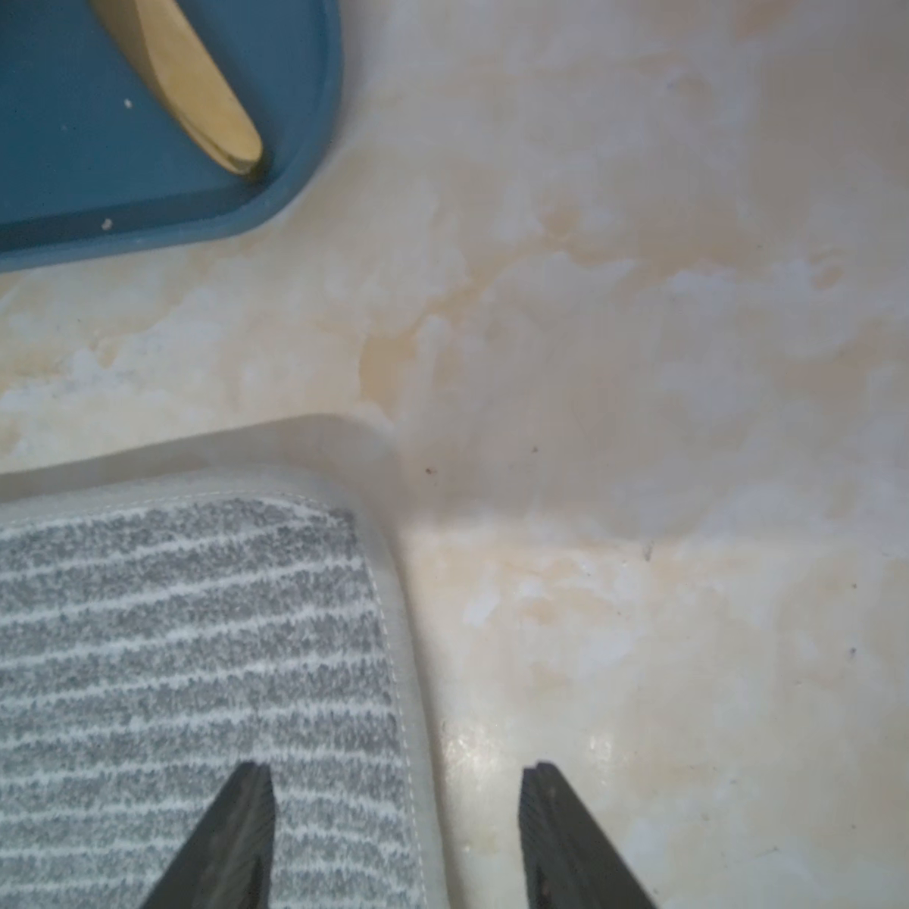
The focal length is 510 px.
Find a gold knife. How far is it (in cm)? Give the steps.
Pixel: (151, 29)
Edges: (159, 99), (213, 62)
Size in the image = sqrt((213 - 159)^2 + (99 - 62)^2) = 65 px
Actual size ≈ 1.5 cm
Depth = focal length * actual size / size in the image = 510 * 1.5 / 65 = 11.8 cm
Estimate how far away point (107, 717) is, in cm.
16.0
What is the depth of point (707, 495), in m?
0.132
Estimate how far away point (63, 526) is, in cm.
15.2
